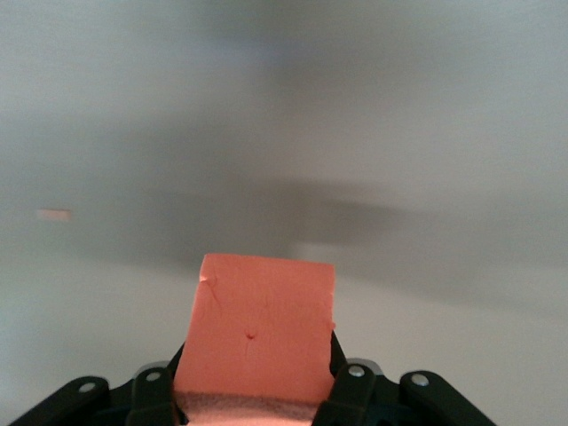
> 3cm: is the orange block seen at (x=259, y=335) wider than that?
yes
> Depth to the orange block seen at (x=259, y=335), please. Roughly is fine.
~12cm
